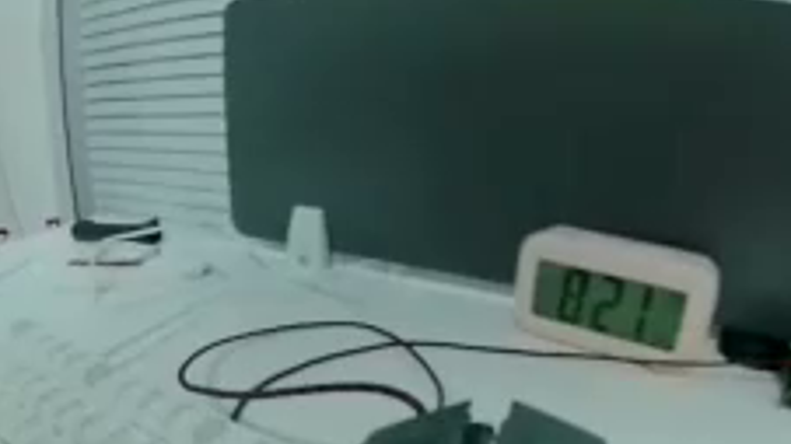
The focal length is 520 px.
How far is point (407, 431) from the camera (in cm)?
10.4
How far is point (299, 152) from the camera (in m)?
0.469
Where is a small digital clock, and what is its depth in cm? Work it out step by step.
Location: (603, 295)
Edges: (519, 275), (711, 314)
Size in the image = sqrt((711 - 519)**2 + (314 - 275)**2) = 196 px
Real size ~ 13.3 cm
Depth = focal length * real size / size in the image = 520 * 13.3 / 196 = 35.3 cm
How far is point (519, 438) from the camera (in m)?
0.103
